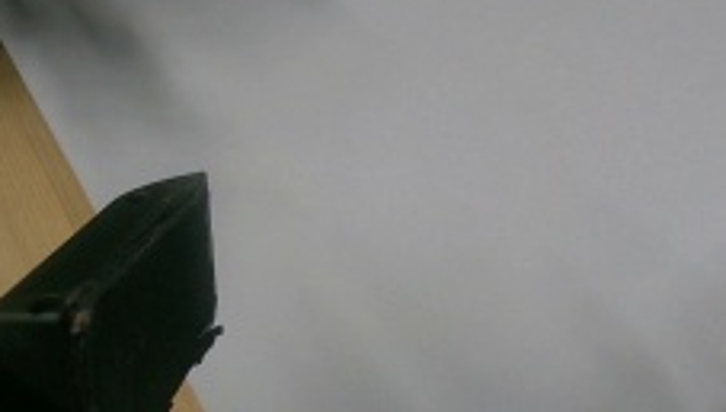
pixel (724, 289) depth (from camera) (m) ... 0.213
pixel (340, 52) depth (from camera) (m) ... 0.317
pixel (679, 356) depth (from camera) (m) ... 0.200
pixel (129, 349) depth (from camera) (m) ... 0.073
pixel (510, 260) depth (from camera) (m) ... 0.229
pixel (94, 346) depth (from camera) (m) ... 0.066
